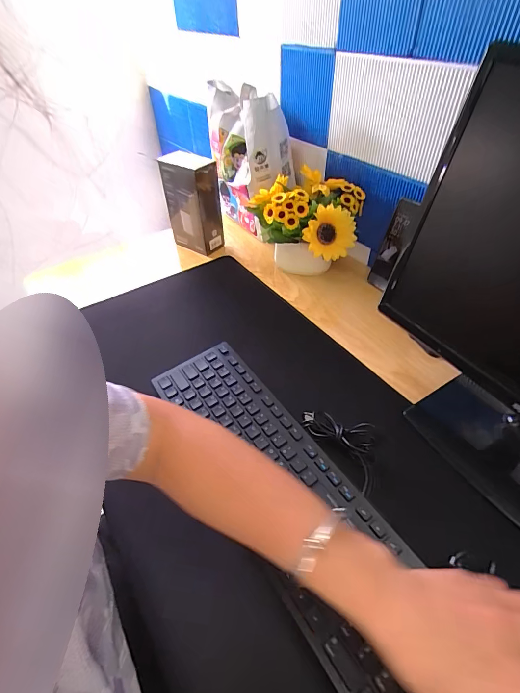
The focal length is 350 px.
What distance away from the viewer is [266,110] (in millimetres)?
626

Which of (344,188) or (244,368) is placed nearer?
(244,368)

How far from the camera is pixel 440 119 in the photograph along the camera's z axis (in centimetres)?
66.1

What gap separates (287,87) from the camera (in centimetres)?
81.2

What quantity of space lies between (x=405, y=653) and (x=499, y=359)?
0.57 metres

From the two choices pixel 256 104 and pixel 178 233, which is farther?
pixel 178 233

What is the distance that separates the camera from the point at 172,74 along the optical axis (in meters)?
1.05

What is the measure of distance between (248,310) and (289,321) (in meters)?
0.09

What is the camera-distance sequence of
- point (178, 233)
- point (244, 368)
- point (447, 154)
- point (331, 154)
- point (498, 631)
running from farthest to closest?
point (178, 233)
point (331, 154)
point (244, 368)
point (447, 154)
point (498, 631)

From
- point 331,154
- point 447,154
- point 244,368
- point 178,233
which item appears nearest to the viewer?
point 447,154

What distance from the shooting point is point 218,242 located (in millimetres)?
778

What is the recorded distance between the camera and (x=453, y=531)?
1.458 feet

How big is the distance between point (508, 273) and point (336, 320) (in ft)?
0.87

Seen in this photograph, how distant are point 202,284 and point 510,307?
0.55m

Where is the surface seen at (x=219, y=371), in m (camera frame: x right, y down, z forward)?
(-0.059, 0.036, 0.510)

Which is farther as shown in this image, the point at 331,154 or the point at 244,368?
the point at 331,154

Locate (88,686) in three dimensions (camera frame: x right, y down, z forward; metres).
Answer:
(-0.117, 0.232, 0.240)

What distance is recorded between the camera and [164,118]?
1.24 metres

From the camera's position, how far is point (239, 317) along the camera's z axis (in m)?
0.69

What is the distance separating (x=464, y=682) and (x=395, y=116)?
85.9 cm

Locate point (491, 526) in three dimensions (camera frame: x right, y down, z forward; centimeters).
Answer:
(28.1, 21.8, 42.7)

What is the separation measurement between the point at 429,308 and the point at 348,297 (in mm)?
146

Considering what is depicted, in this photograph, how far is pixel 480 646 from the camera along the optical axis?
0.22 m
